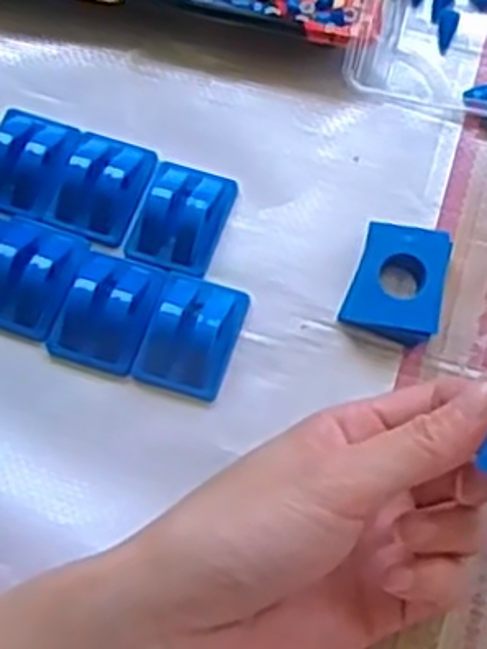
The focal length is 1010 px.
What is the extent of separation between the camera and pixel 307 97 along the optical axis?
42.0 cm

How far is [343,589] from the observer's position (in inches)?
13.03

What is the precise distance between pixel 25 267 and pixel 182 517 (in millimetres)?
135

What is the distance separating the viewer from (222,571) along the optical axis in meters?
0.292

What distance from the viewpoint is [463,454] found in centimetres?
30.2

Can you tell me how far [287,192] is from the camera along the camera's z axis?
0.408 m

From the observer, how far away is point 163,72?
431 mm

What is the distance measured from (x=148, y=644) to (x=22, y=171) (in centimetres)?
20.0

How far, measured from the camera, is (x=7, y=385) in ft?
1.297

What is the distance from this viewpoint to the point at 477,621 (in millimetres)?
351

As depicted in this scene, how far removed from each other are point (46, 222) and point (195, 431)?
10.6 centimetres

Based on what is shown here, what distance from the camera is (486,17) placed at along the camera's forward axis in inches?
16.75

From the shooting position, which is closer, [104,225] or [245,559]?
[245,559]

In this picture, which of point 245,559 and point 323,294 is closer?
point 245,559

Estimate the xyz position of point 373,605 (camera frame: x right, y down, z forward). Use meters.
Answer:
(0.043, 0.091, 0.336)

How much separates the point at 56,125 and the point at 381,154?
0.137 m

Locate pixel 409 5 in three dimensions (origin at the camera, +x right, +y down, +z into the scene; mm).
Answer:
(72, -139, 427)

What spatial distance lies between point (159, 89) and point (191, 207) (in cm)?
6.6

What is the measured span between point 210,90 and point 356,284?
0.361 feet

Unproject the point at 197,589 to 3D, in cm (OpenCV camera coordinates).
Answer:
(-1.3, 7.4, 29.4)
